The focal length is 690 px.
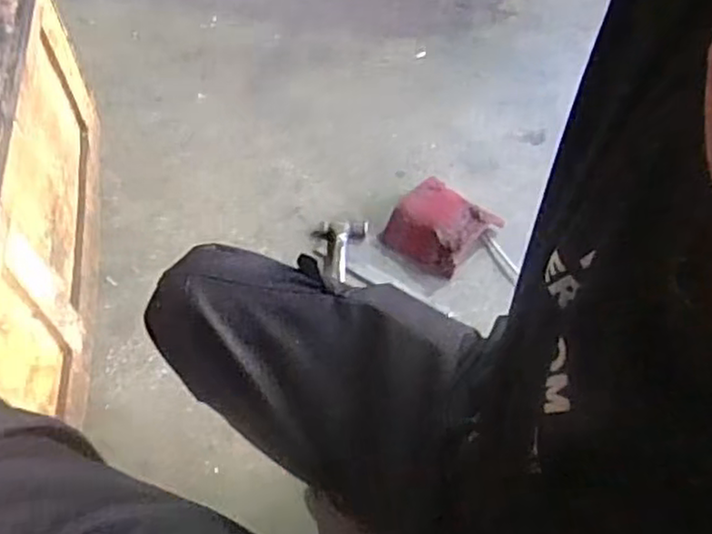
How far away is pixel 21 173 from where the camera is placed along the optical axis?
39.53 inches

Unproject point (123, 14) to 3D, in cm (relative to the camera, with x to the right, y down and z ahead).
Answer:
(-55.4, -60.4, 163.9)

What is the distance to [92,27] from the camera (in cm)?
157.8

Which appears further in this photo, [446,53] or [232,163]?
[446,53]

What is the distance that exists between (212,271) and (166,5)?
1255 mm

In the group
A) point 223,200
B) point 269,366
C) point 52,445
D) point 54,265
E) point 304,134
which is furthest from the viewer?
point 304,134

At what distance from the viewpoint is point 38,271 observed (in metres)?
0.932

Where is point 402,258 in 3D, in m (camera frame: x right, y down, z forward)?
(0.083, -0.015, 1.212)

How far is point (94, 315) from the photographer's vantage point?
1.122 meters

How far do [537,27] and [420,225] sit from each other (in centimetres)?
71.9

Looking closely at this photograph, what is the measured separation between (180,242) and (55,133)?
0.270m

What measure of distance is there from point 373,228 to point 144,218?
42.8 centimetres

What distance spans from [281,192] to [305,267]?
2.183 ft

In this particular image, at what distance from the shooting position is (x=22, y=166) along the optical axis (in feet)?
3.320

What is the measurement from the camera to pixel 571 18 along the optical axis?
5.240 ft

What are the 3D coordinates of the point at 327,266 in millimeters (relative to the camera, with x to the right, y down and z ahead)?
(-51, -1, 1233)

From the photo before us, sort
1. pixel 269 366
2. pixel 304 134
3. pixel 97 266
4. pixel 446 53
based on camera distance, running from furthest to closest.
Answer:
pixel 446 53 > pixel 304 134 > pixel 97 266 > pixel 269 366

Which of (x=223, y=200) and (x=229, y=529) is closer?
(x=229, y=529)

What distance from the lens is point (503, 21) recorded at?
162.3 centimetres

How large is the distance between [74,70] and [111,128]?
0.529 ft

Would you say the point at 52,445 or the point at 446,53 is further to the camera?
the point at 446,53

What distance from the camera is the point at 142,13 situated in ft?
5.438

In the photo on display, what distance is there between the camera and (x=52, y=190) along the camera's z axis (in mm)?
1084
